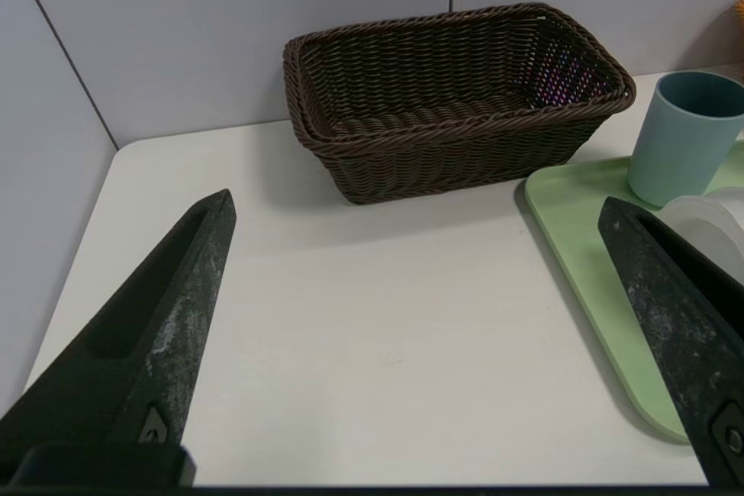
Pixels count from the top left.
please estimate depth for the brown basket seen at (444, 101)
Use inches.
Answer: 22.5
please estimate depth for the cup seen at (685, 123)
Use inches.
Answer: 14.9
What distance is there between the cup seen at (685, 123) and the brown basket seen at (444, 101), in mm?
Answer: 261
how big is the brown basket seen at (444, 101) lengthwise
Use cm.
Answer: 29.5
